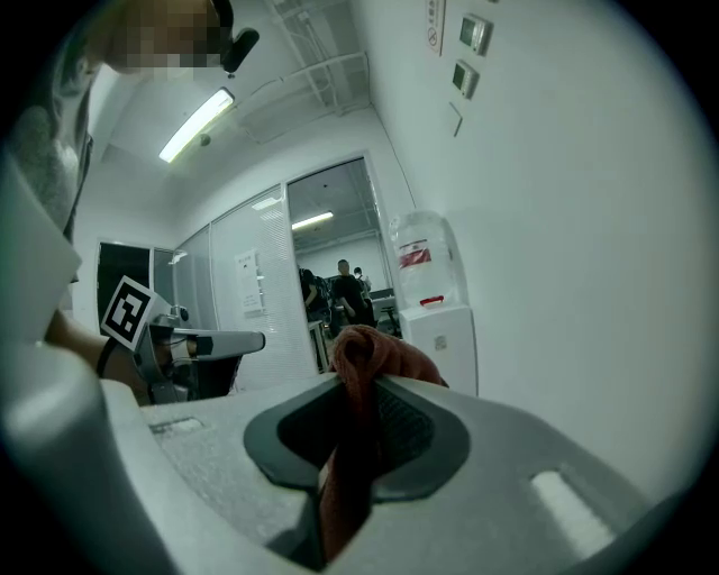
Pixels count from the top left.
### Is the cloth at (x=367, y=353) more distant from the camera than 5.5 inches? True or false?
False.

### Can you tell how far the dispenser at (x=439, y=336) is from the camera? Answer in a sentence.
I'd say 25.6 inches.

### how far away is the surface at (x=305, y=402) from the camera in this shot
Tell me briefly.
Estimated at 2.5 inches.

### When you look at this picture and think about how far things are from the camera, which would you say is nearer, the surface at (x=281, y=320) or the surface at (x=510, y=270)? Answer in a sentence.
The surface at (x=510, y=270) is closer to the camera.

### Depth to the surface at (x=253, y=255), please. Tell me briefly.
Maybe 66.9 inches.

